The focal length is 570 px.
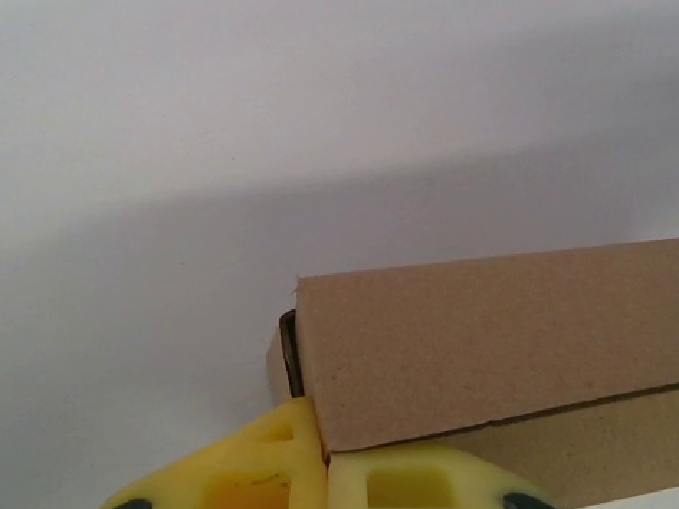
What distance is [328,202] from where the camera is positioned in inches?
8.56

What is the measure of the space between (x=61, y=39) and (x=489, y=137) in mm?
180

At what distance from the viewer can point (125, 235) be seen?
0.199 meters

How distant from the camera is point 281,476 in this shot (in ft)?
0.235

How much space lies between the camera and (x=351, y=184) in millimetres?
221

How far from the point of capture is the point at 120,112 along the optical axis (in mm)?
211

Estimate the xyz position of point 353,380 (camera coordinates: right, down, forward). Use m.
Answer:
(0.002, 0.018, 0.082)

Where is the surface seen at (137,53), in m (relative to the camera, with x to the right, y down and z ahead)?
(-0.082, -0.081, 0.220)

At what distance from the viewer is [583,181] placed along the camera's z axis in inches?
9.54

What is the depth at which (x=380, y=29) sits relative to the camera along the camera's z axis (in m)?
0.245

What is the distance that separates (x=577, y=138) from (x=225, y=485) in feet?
0.744

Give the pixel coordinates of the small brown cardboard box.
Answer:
(543, 331)

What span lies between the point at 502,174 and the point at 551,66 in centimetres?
6.4

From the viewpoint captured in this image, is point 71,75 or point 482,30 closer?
point 71,75

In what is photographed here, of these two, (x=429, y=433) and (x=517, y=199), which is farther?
(x=517, y=199)

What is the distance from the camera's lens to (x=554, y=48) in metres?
0.261
